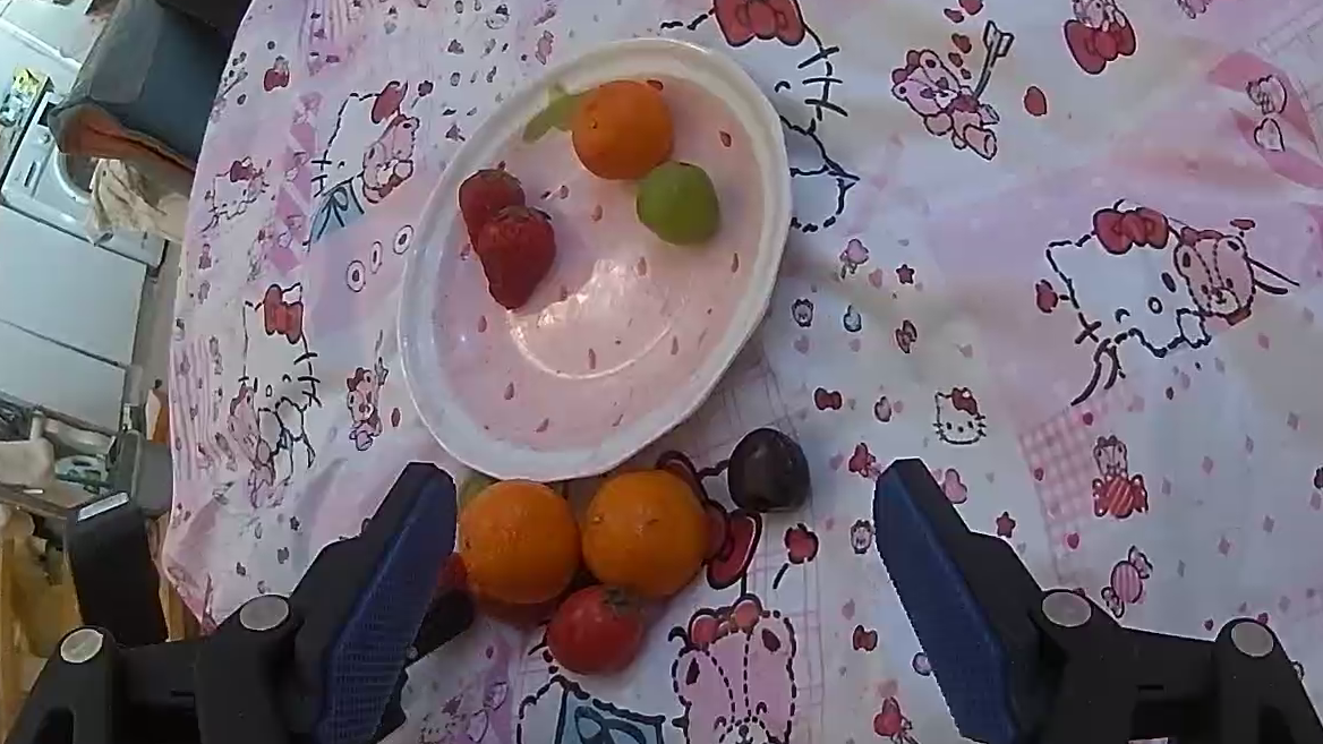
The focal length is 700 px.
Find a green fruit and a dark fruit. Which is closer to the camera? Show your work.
Green fruit: at (676, 198), depth ≈ 26.1 cm
Dark fruit: at (770, 475), depth ≈ 20.7 cm
Depths: 20.7 < 26.1
Closer: dark fruit
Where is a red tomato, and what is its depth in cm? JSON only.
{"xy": [594, 633], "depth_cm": 19.8}
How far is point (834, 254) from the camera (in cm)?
22.6
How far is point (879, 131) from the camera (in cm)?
24.2
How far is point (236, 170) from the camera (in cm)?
47.2
